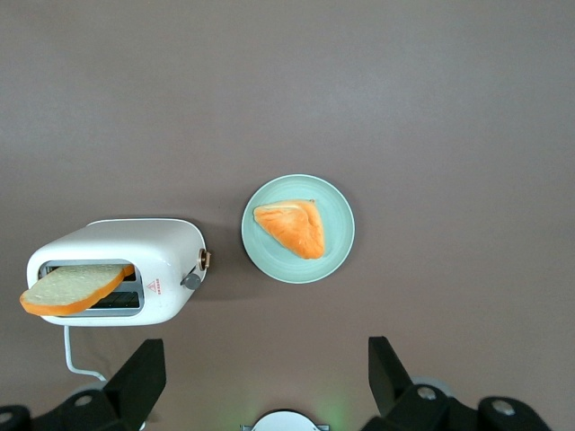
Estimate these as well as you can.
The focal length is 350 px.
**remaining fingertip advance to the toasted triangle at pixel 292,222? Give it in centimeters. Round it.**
43

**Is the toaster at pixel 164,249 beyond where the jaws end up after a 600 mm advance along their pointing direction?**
No

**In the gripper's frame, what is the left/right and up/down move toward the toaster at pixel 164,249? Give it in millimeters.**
left 174; down 38

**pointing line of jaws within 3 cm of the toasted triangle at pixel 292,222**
Yes

